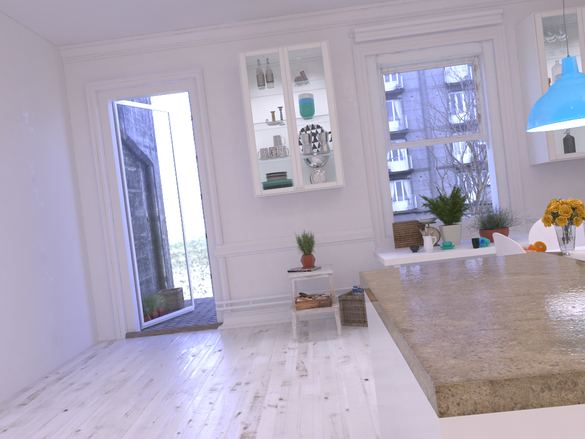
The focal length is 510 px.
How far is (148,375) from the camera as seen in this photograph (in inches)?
147

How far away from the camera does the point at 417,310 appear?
3.73 ft

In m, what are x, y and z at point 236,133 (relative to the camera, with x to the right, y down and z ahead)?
(-0.55, -0.84, 4.96)

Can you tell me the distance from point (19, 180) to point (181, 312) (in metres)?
2.50

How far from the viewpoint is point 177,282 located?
587 cm

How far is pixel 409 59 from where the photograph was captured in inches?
193

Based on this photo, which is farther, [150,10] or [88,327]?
[88,327]

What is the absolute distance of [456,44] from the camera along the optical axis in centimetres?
488

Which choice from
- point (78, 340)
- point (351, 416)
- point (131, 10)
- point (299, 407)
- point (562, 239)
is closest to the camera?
point (351, 416)

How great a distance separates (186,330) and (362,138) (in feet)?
8.39

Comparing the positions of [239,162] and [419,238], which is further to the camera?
[239,162]

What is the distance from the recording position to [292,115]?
179 inches

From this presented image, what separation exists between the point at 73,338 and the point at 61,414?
156 centimetres

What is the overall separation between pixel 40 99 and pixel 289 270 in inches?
106

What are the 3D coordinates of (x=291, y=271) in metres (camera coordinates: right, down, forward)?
(-0.01, 0.46, 4.49)

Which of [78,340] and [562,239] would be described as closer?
[562,239]

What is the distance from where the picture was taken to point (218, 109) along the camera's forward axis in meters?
4.96

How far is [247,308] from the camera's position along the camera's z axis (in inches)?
197

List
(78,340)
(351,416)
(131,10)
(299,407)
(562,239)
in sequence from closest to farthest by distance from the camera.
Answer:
1. (351,416)
2. (299,407)
3. (562,239)
4. (131,10)
5. (78,340)

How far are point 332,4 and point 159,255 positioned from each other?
10.4 feet

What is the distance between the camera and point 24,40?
4349mm

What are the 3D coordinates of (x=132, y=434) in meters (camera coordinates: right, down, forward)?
(-0.86, 1.15, 2.71)

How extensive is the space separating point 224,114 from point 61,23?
1604mm
